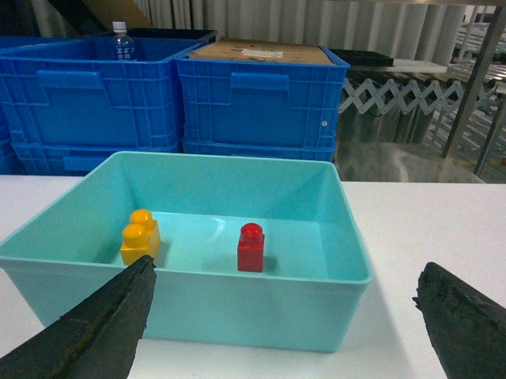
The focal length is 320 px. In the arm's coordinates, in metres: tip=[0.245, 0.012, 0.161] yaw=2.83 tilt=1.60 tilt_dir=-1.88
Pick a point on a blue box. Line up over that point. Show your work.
Blue box: pixel (238, 303)
Spot straight below the gripper: below the image
Offset right in the image ≈ -0.027 m
Offset up in the image ≈ 0.108 m
Image right, in the arm's axes = (cos(yaw), sin(yaw)) = (cos(2.83), sin(2.83)) = (-0.952, 0.307)
Image up, in the arm's axes = (-sin(yaw), cos(yaw)) = (-0.307, -0.952)
Move = offset right × image right + offset up × image up = -0.027 × (-0.952, 0.307) + 0.108 × (-0.307, -0.952) = (-0.007, -0.111) m
New position = tip + move = (0.245, 0.012) + (-0.007, -0.111) = (0.238, -0.099) m
Length of the move = √((-0.007)² + (-0.111)²) = 0.111 m
Lined up before moving (within 0.02 m)? 0.111 ≥ 0.02, so no
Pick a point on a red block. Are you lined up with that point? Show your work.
Red block: pixel (251, 247)
Spot straight below the gripper: below the image
Offset right in the image ≈ -0.021 m
Offset up in the image ≈ 0.213 m
Image right, in the arm's axes = (cos(yaw), sin(yaw)) = (cos(2.83), sin(2.83)) = (-0.952, 0.307)
Image up, in the arm's axes = (-sin(yaw), cos(yaw)) = (-0.307, -0.952)
Move = offset right × image right + offset up × image up = -0.021 × (-0.952, 0.307) + 0.213 × (-0.307, -0.952) = (-0.045, -0.209) m
New position = tip + move = (0.245, 0.012) + (-0.045, -0.209) = (0.200, -0.197) m
Length of the move = √((-0.045)² + (-0.209)²) = 0.214 m
Lined up (within 0.02 m)? 0.214 ≥ 0.02, so no
